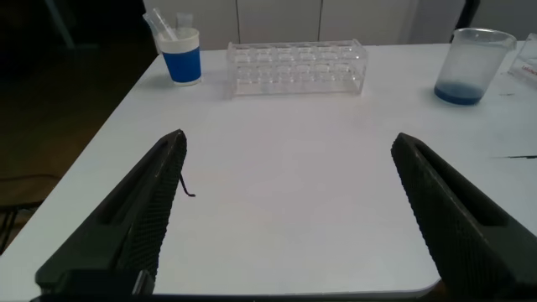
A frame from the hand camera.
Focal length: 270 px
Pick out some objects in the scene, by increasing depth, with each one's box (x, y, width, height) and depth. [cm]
- clear plastic beaker: [435, 28, 81, 77]; 40.1 cm
- clear plastic container: [227, 39, 141, 58]; 47.0 cm
- clear plastic tube: [152, 8, 26, 33]; 47.0 cm
- blue and white cup: [157, 28, 44, 58]; 48.9 cm

